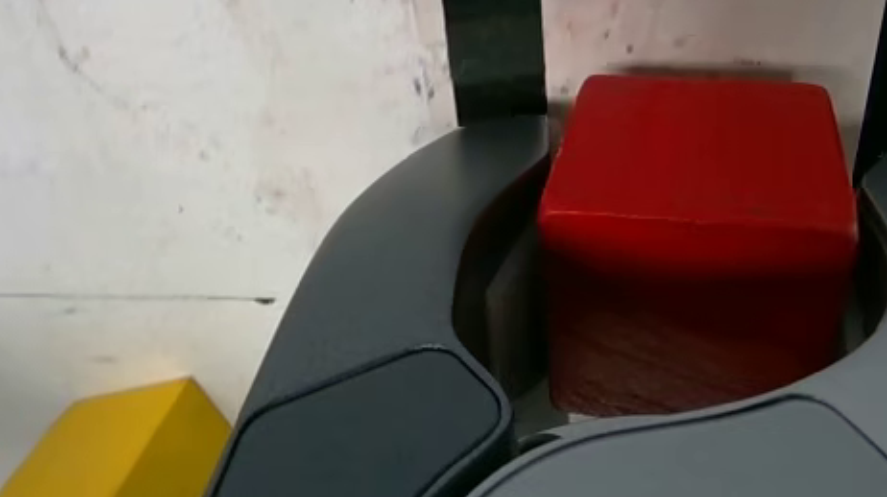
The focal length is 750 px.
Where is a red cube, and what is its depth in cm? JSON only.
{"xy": [695, 217], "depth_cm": 9.4}
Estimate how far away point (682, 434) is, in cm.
6.3
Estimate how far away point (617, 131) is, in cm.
11.1
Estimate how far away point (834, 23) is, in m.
0.132
